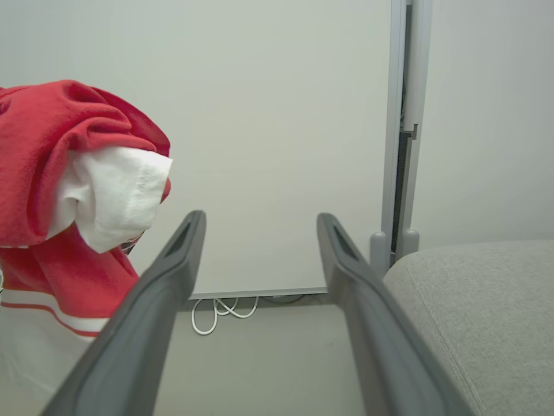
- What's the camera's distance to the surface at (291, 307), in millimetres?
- ~838 millimetres
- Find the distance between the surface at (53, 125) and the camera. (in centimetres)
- ~13 centimetres
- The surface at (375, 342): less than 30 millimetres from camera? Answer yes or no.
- no
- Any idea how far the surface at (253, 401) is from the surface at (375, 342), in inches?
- ~26 inches
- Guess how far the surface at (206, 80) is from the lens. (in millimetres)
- ~590 millimetres
